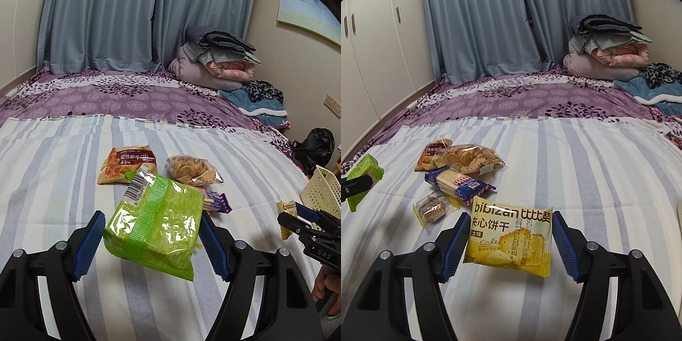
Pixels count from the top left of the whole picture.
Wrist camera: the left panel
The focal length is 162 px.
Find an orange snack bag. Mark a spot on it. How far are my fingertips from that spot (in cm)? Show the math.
Where the fingertips would meet: pixel (149, 214), depth ≈ 13.1 cm
Orange snack bag: pixel (125, 163), depth ≈ 26.8 cm
Forward = object depth - fingertip depth = 26.8 - 13.1 = 13.7 cm
Right of the fingertips ≈ -4.1 cm
Down from the fingertips ≈ -4.9 cm
Straight-line distance = √(forward² + right² + down²) = √(13.7² + (-4.1)² + (-4.9)²) = 15.1 cm
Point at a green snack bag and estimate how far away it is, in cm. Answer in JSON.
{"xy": [157, 225], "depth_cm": 9.6}
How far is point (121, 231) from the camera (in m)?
0.09
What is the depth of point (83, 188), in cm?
25.3
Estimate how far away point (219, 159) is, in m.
0.37
